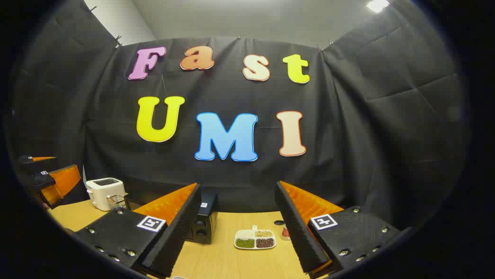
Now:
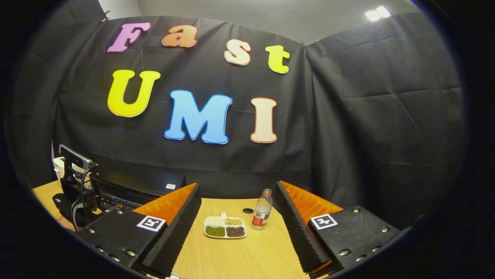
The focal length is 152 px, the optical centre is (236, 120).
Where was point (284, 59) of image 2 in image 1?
[303, 68]
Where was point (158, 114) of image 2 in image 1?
[187, 137]
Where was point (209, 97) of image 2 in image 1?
[235, 117]
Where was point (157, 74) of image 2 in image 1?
[181, 99]
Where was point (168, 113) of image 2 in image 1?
[197, 136]
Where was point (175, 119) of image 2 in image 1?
[204, 141]
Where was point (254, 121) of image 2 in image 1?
[281, 135]
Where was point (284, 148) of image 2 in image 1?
[315, 158]
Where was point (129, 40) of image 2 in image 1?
[148, 66]
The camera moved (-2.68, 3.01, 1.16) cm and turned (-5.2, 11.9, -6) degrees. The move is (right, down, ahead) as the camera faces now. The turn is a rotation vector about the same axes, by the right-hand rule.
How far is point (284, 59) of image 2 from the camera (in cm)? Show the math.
In image 1: (303, 68)
Lens distortion: too large to triangulate
Estimated depth ≈ 94.8 cm
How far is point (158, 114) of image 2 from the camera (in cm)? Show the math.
In image 1: (187, 137)
Lens distortion: too large to triangulate
Estimated depth ≈ 69.5 cm
